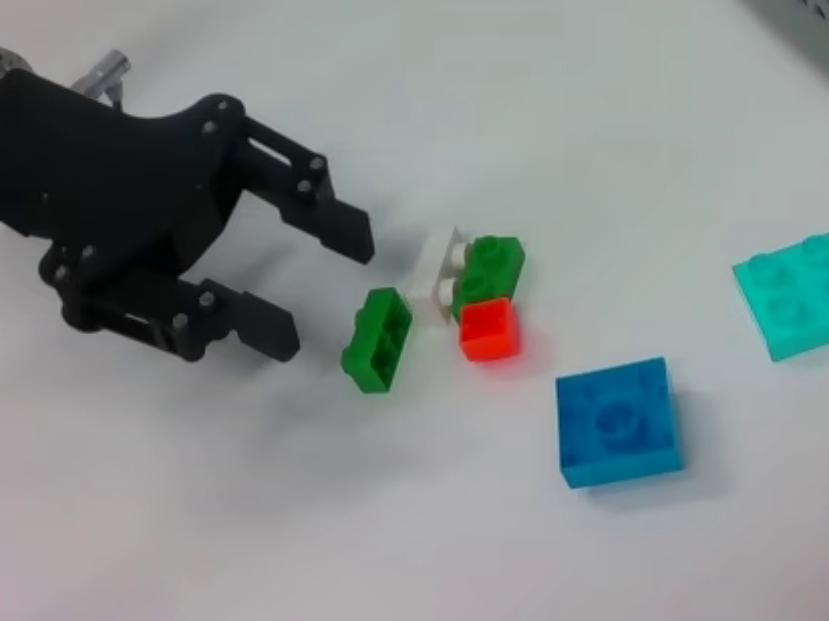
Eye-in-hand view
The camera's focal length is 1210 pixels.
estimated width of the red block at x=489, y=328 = 18 millimeters
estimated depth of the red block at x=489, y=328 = 378 millimeters
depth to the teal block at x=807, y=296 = 346 millimeters
